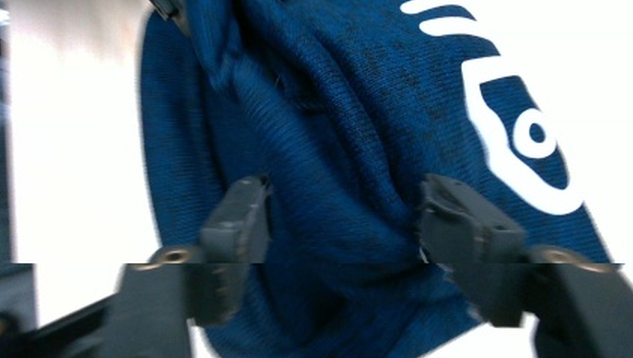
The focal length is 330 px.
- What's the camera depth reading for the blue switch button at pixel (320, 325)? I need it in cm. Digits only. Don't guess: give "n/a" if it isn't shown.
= n/a
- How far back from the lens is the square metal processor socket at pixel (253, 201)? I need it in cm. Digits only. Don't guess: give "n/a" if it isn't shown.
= n/a
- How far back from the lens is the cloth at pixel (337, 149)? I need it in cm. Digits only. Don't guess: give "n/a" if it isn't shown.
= 10.0
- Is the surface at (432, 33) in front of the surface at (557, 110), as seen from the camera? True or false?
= true
